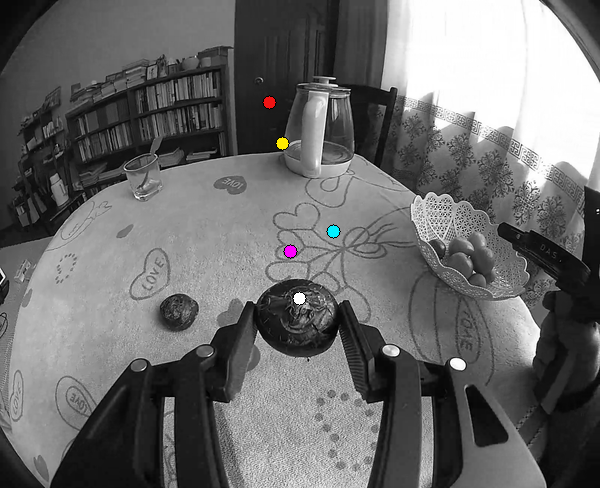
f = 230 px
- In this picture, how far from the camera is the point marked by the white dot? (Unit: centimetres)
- about 10.5cm
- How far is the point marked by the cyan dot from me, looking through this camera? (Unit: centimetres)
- about 32.2cm
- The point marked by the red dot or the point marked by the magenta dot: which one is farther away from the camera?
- the point marked by the red dot
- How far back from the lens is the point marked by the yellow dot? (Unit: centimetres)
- about 192.9cm
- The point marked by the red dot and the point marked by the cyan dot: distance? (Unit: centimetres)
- about 183.1cm
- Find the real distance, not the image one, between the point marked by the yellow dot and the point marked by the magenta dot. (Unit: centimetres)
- about 189.5cm
